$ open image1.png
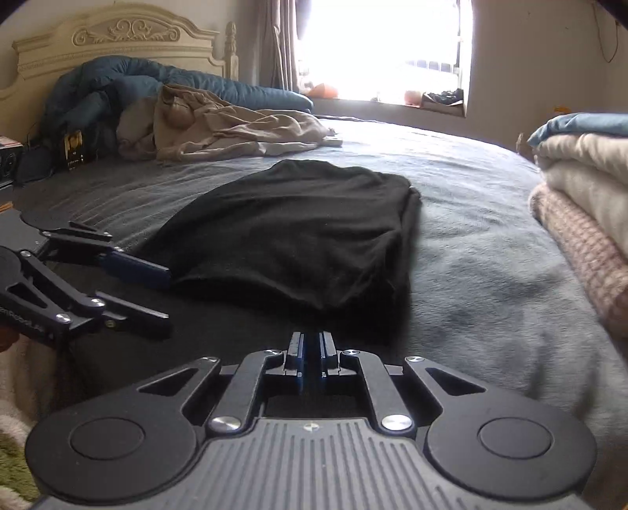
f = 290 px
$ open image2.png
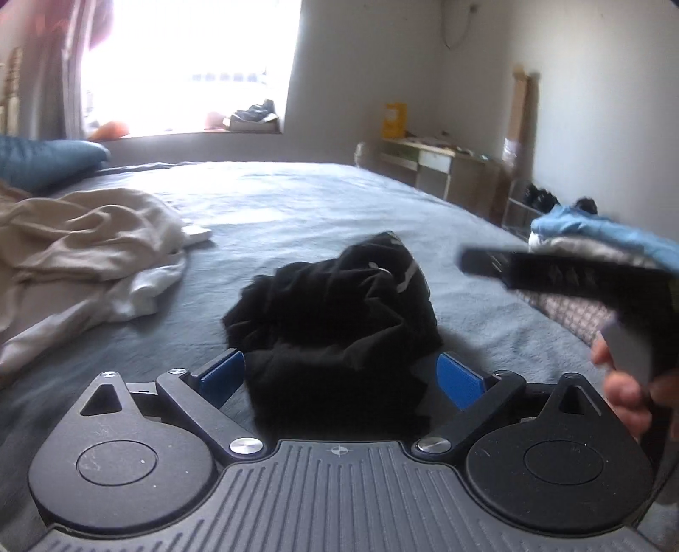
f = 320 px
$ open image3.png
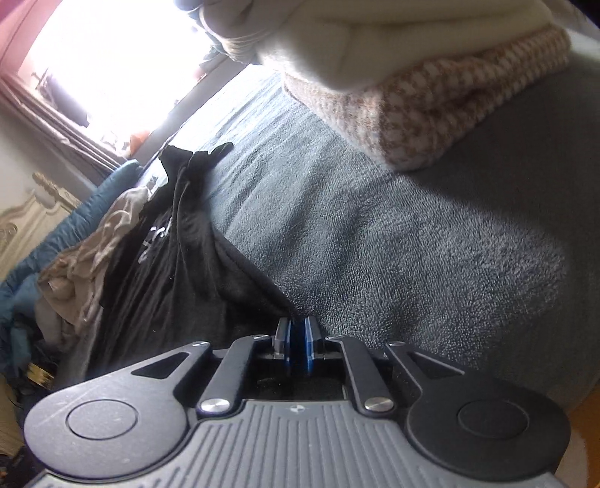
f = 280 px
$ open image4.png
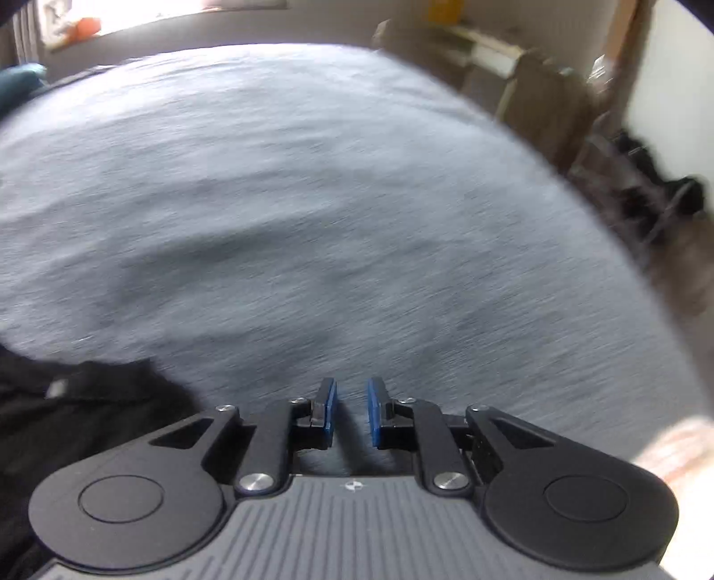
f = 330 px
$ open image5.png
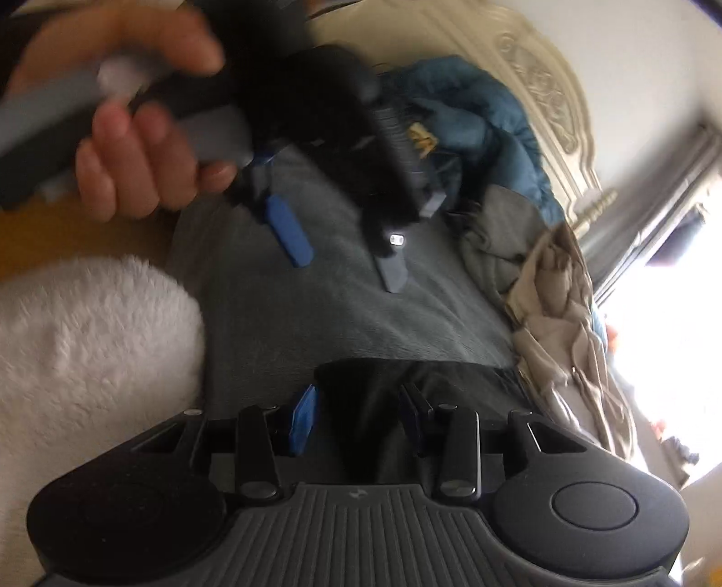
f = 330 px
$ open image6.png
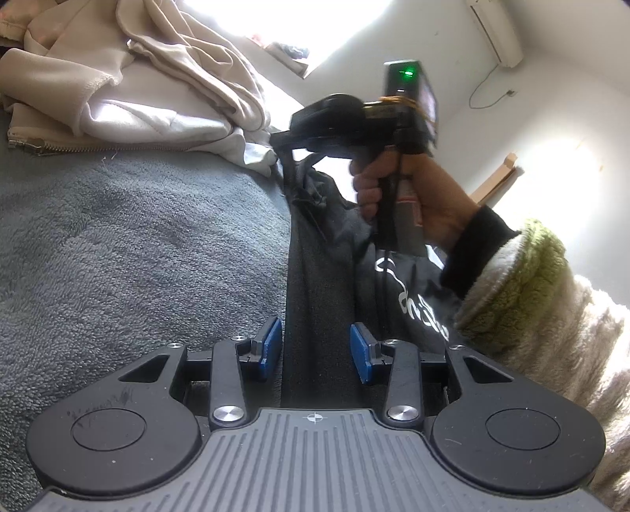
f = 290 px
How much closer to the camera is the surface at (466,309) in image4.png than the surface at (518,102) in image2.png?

124.3 cm

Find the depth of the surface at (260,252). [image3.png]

Approximately 20.6 cm

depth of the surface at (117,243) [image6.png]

Approximately 11.7 cm

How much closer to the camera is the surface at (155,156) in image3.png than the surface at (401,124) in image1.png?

61.3 cm

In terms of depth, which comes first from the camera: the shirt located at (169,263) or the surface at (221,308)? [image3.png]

The surface at (221,308)

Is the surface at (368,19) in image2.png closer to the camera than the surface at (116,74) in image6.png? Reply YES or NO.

NO

